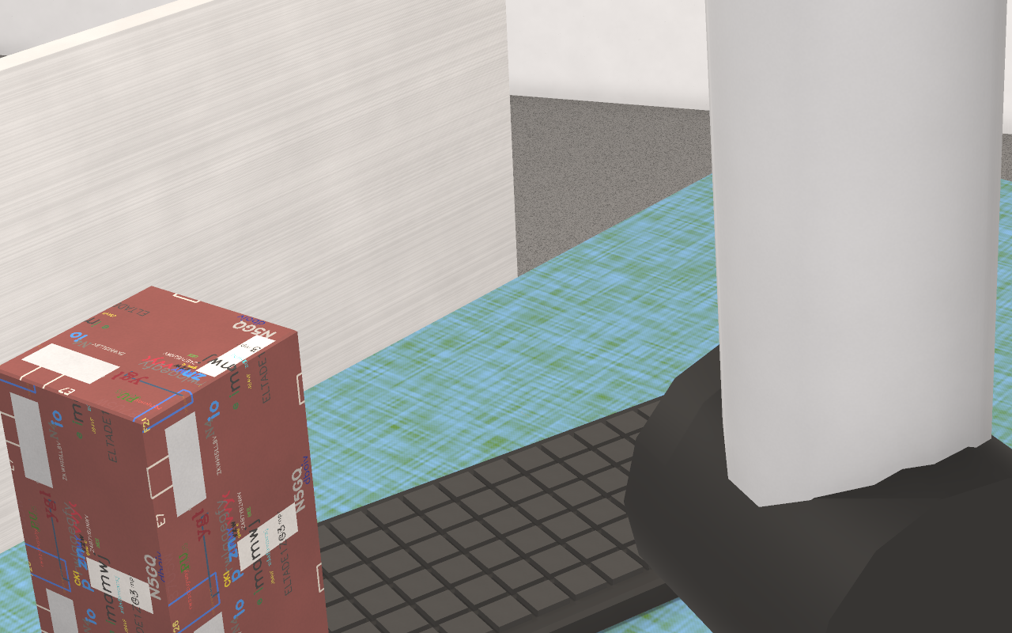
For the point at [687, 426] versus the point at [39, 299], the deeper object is the point at [39, 299].
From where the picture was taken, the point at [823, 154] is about 49 centimetres away.
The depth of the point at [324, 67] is 132 centimetres.
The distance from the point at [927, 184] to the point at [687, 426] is 13 centimetres.
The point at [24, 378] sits 60 centimetres from the camera.
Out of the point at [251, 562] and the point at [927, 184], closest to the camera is the point at [927, 184].
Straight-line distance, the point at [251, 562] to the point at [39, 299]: 59 centimetres.
